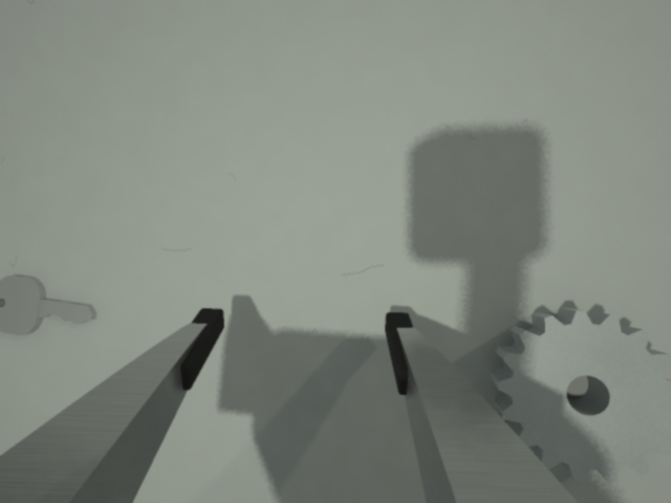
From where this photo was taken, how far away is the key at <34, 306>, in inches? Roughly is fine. 7 inches
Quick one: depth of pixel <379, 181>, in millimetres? 158 millimetres
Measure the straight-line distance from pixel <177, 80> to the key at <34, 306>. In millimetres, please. 120 millimetres
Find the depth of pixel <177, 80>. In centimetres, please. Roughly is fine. 18 centimetres
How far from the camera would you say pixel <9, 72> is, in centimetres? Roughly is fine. 21 centimetres
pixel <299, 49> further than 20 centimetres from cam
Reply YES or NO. NO
